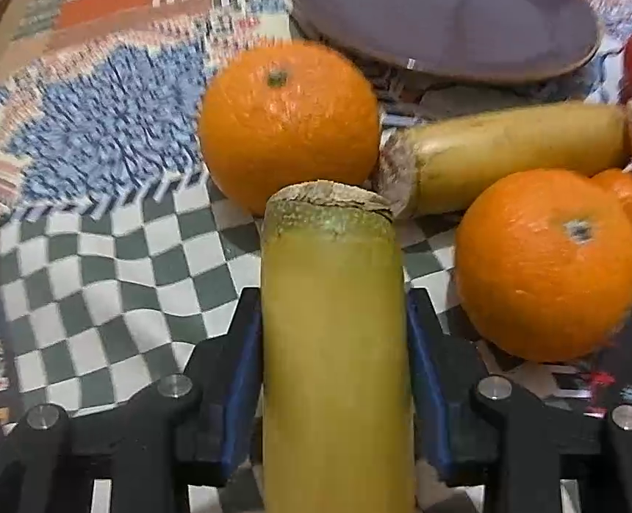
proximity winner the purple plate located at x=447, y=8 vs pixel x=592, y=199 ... pixel x=592, y=199
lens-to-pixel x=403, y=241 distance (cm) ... 17.0
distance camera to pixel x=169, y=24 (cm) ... 25.9
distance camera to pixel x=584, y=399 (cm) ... 13.2
